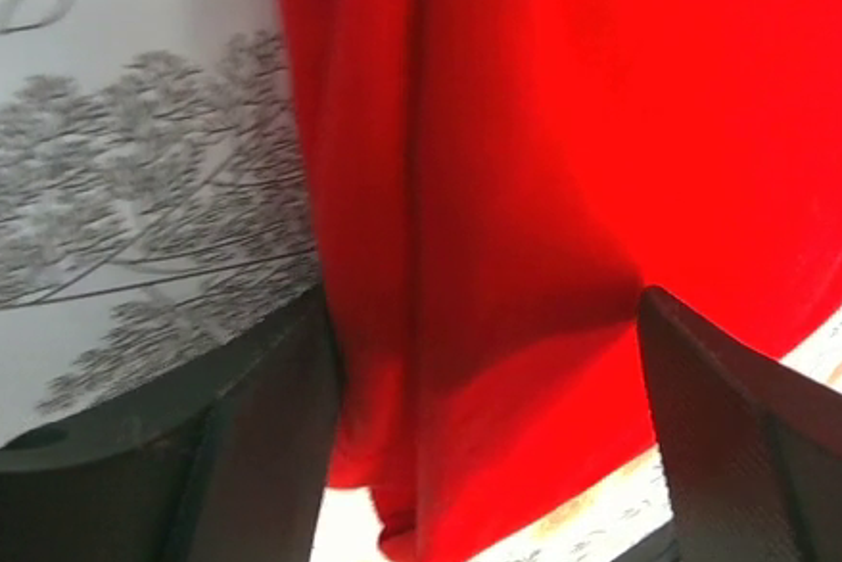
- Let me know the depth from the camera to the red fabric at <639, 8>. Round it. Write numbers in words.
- twelve centimetres
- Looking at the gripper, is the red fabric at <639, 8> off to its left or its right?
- right
